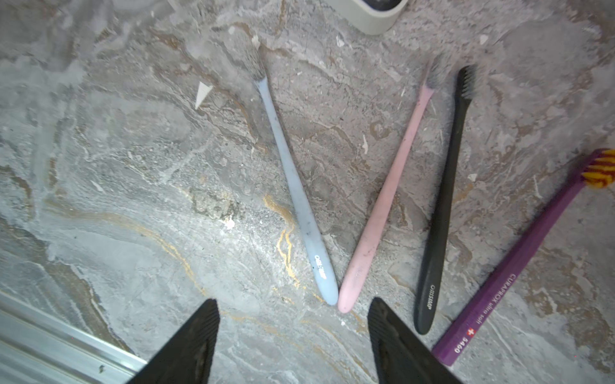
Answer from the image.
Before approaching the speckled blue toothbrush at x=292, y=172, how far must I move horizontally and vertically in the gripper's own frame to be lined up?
0.3 centimetres to the left; 2.5 centimetres up

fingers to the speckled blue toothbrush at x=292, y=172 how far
about 9.2 centimetres

